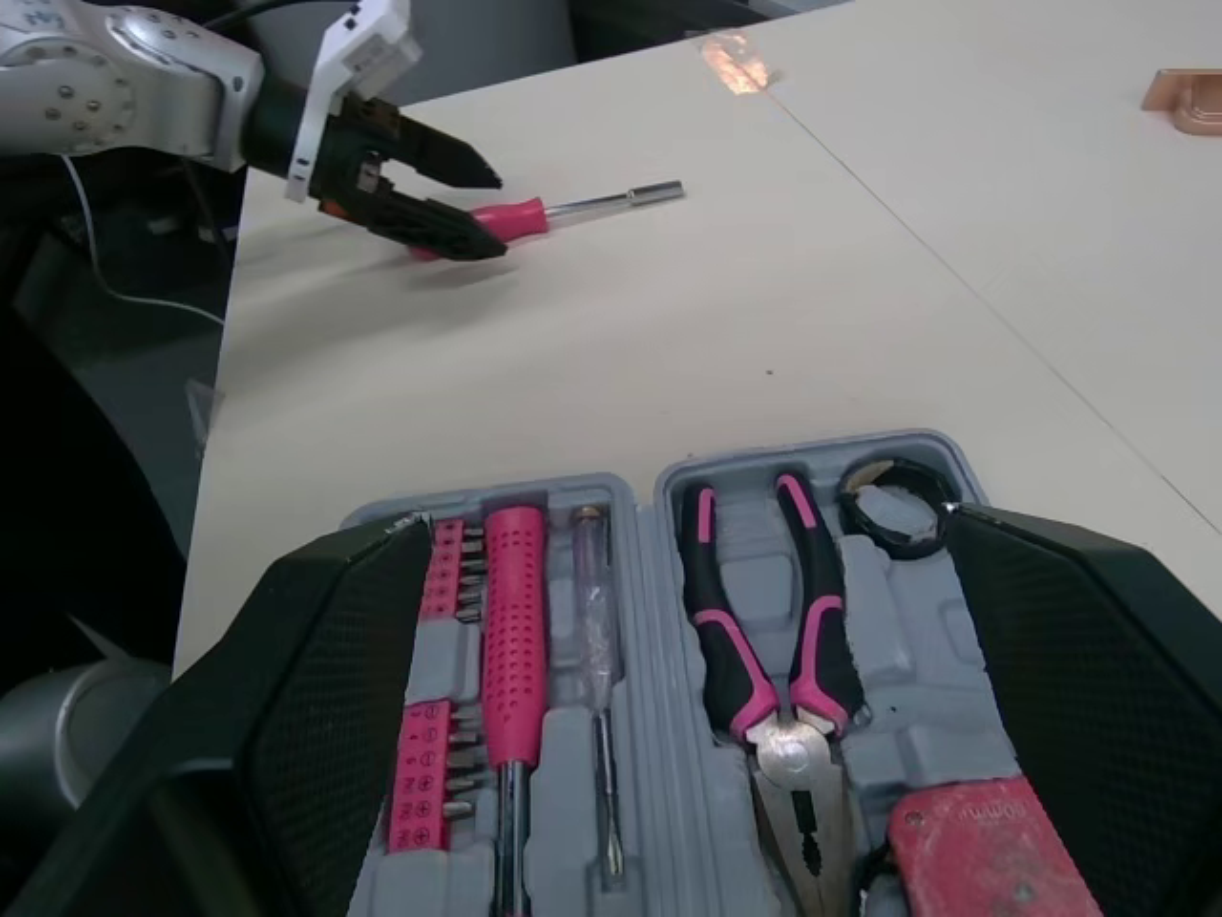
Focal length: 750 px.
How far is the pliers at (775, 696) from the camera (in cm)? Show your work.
Real span: about 5.0 cm
Edges: (706, 708), (859, 682)
Span in the image = sqrt((859 - 706)^2 + (708 - 682)^2) = 155 px
Depth = focal length * real span / span in the image = 750 * 5.0 / 155 = 24.2 cm
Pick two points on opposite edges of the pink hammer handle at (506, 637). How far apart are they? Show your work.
Real span: about 2.1 cm
Edges: (485, 637), (545, 637)
Span in the image = 545 - 485 = 60 px
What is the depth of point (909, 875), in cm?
20.7
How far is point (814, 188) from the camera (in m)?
0.496
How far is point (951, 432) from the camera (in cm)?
34.1
